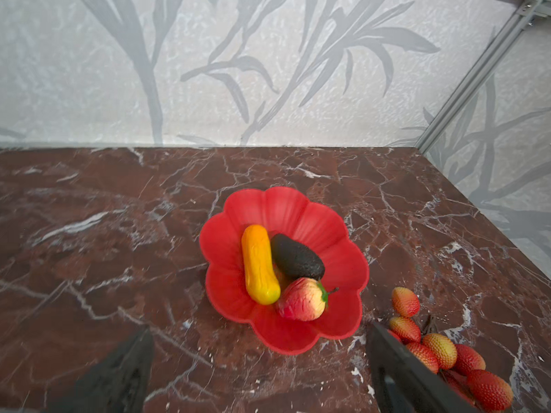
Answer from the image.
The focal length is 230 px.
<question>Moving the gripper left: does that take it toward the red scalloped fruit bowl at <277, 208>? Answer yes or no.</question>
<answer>no</answer>
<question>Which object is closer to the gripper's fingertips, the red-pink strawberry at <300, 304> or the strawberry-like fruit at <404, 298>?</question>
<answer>the red-pink strawberry</answer>
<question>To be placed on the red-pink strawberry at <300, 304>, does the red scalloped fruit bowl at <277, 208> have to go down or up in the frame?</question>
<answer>down</answer>
